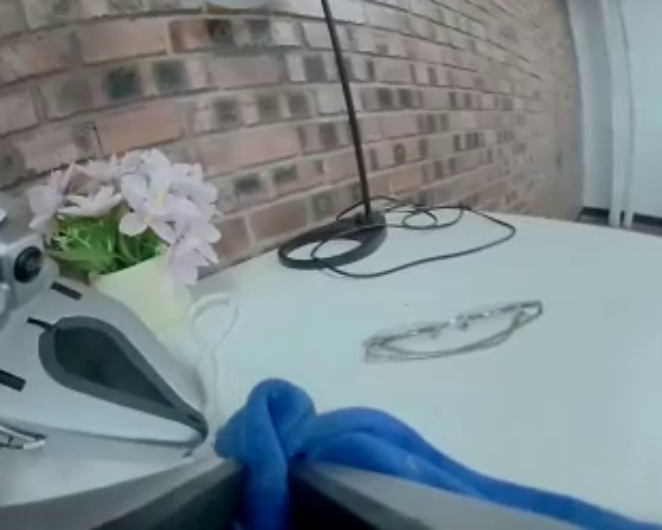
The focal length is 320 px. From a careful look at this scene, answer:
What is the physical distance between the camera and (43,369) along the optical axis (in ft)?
0.31

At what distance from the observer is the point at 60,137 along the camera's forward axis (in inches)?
11.37

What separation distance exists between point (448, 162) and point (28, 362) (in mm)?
975

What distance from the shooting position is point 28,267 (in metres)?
0.10

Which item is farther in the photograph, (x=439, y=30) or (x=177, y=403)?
(x=439, y=30)

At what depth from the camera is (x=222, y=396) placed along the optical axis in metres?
0.20

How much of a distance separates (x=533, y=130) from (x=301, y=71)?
143.9 centimetres

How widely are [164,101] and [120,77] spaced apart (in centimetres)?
6.7

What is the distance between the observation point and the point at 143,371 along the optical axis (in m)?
0.14

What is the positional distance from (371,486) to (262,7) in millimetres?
616

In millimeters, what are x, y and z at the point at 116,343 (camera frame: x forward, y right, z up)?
(137, -109, -40)

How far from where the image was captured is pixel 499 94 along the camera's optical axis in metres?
1.11

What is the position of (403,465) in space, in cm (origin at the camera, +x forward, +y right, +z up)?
(10.1, 2.8, -6.9)

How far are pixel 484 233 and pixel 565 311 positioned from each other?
0.23 meters

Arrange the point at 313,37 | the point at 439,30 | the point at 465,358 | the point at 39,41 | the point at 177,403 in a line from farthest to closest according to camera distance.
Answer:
1. the point at 439,30
2. the point at 313,37
3. the point at 39,41
4. the point at 465,358
5. the point at 177,403

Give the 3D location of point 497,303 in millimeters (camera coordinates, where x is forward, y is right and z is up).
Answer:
(279, 150, -32)

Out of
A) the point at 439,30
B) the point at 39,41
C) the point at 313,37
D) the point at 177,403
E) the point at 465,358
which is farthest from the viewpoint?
the point at 439,30

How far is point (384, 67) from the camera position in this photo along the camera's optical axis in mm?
656

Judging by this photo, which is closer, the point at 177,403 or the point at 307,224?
the point at 177,403

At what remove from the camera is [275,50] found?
0.47m

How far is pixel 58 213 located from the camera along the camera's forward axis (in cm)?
24.4

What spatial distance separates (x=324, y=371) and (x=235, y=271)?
0.28m
